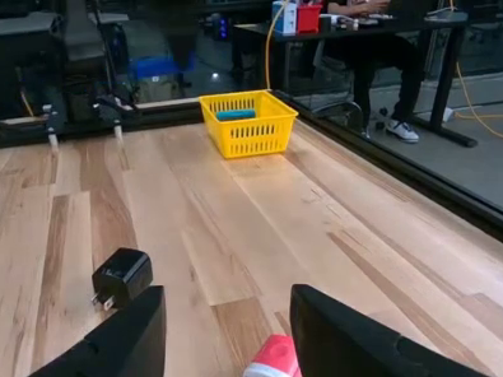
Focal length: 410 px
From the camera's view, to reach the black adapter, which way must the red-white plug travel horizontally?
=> Left.
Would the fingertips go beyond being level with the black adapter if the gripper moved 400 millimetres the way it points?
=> Yep.
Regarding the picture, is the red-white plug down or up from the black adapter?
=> Down.
